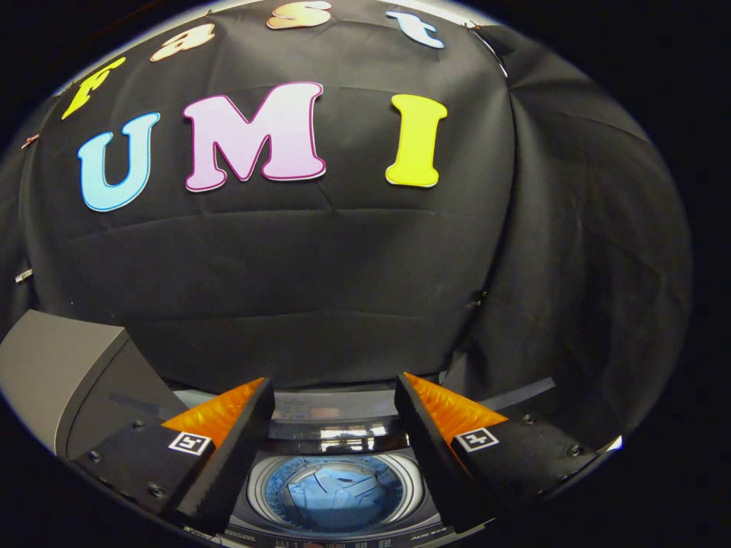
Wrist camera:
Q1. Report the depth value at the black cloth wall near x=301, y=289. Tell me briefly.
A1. Looks like 67.2cm.

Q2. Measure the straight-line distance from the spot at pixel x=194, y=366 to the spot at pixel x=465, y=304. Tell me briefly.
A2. 104.0cm

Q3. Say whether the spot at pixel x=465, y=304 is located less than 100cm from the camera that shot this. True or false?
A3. true

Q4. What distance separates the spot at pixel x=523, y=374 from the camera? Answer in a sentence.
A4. It's roughly 64.7cm from the lens.

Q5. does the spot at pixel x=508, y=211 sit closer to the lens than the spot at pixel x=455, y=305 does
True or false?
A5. true

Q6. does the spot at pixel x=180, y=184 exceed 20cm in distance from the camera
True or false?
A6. true

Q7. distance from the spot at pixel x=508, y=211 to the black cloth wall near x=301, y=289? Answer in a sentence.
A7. It comes to 69.1cm.

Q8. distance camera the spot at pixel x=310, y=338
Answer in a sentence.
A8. The depth is 76.3cm.

